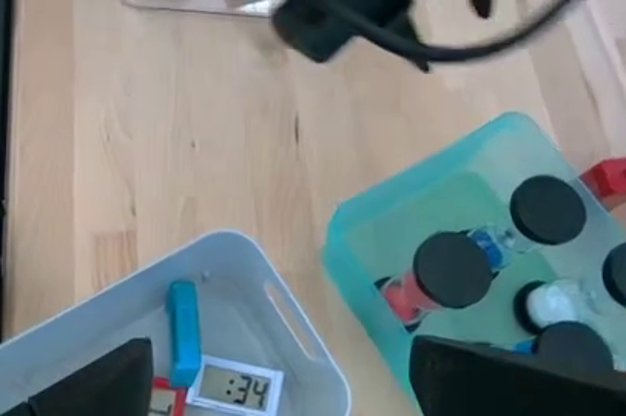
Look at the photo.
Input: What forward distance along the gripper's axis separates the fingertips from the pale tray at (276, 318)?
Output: 8 in.
